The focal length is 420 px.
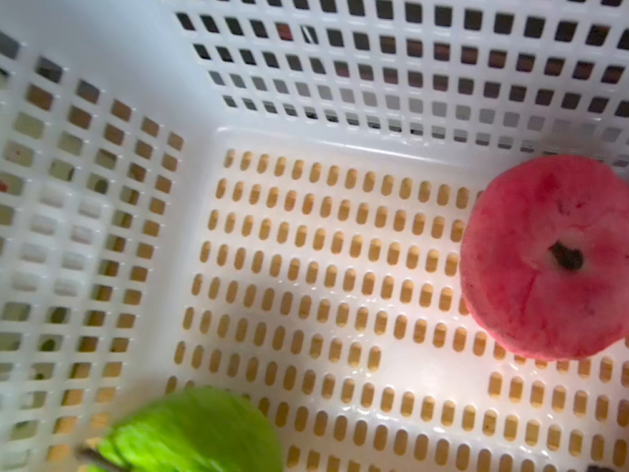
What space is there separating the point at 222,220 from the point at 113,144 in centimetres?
5.4

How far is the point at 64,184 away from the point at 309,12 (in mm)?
115

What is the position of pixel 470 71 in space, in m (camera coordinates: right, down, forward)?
(0.060, -0.059, 0.154)

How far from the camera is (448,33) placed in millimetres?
144

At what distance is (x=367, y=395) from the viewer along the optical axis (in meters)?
0.192

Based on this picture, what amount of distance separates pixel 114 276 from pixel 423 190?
0.146 meters

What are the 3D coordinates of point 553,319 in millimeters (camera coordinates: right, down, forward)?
(73, 24, 114)

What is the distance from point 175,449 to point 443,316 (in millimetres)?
116

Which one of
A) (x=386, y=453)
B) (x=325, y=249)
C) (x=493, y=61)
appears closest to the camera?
(x=493, y=61)

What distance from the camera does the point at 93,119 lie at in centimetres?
19.7

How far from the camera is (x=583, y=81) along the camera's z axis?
5.49 inches

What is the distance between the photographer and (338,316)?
0.666 feet

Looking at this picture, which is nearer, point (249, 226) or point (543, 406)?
point (543, 406)

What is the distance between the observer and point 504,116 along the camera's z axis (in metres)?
0.168

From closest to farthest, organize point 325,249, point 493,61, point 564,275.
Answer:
point 564,275 → point 493,61 → point 325,249

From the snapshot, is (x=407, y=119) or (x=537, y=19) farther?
(x=407, y=119)

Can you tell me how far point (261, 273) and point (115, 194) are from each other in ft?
0.225

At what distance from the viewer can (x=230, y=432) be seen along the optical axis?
0.168 m

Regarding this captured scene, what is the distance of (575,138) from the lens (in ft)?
0.531

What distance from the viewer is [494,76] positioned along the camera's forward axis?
152 mm

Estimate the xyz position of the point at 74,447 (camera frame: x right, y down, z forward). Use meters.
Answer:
(-0.097, 0.083, 0.199)

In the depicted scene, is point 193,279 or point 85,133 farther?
point 193,279

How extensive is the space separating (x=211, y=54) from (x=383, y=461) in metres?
0.183
